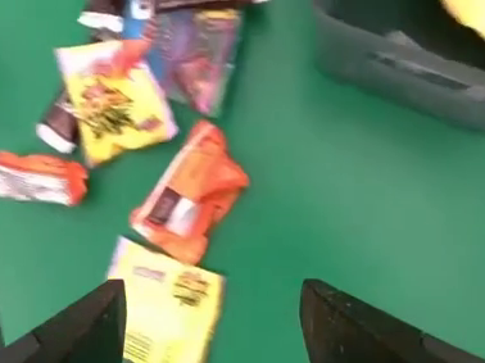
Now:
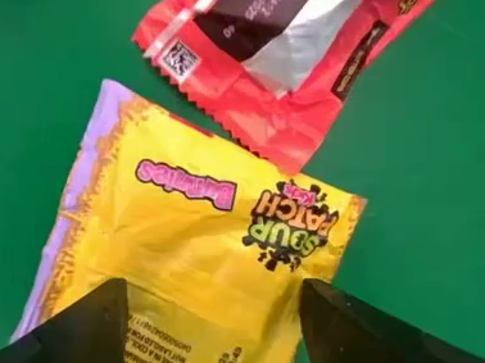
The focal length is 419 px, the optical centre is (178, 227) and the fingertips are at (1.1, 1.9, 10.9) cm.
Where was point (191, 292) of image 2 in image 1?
[152, 317]
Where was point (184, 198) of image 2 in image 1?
[149, 279]
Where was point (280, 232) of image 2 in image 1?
[187, 292]
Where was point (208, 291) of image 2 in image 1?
[159, 317]
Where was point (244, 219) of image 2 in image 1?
[171, 287]
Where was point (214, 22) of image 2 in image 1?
[154, 215]
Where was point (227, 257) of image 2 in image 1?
[166, 302]
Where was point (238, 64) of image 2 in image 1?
[164, 228]
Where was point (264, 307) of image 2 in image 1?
[183, 323]
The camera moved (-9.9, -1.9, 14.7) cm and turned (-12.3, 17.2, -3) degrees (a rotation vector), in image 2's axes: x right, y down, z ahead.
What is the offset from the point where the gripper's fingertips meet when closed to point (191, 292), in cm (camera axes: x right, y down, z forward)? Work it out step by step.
In image 1: (152, 317)
Lens distortion: small
Corrected for the turn = (152, 317) rotated by (12.3, -17.2, 3) degrees = (18, 223)
Disparity in x = 18 − 191 = -173 px
Pixels from centre = 18 − 178 = -160 px
Depth = (focal length × move right − pixels from centre × move ahead) ÷ disparity = (419 × (-9.9) − (-160) × 14.7) ÷ (-173) = (-4148.1 − (-2352)) ÷ (-173) = -1796.1 ÷ (-173) = 10.4 cm
Right of the camera = (x − centre x) × depth ÷ focal length = (191 − 178) × 10.4 ÷ 419 = 0.3 cm
Down from the camera = (y − centre y) × depth ÷ focal length = (292 − 227) × 10.4 ÷ 419 = 1.6 cm
Offset = (right, down, depth) − fingertips = (0.3, 1.6, 10.4) − (1.1, 1.9, 10.9) = (-0.8, -0.3, -0.5) cm
Would closing now pinch that exact spot? yes
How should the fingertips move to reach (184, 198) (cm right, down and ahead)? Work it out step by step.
In image 1: (149, 279)
Lens distortion: small
Corrected for the turn = (149, 279) rotated by (12.3, -17.2, 3) degrees = (15, 183)
Disparity in x = 15 − 184 = -169 px
Pixels from centre = 15 − 178 = -163 px
Depth = (focal length × move right − pixels from centre × move ahead) ÷ disparity = (419 × (-9.9) − (-163) × 14.7) ÷ (-169) = (-4148.1 − (-2396.1)) ÷ (-169) = -1752 ÷ (-169) = 10.4 cm
Right of the camera = (x − centre x) × depth ÷ focal length = (184 − 178) × 10.4 ÷ 419 = 0.1 cm
Down from the camera = (y − centre y) × depth ÷ focal length = (198 − 227) × 10.4 ÷ 419 = -0.7 cm
Offset = (right, down, depth) − fingertips = (0.1, -0.7, 10.4) − (1.1, 1.9, 10.9) = (-1.0, -2.6, -0.5) cm
Would closing now pinch that exact spot? no
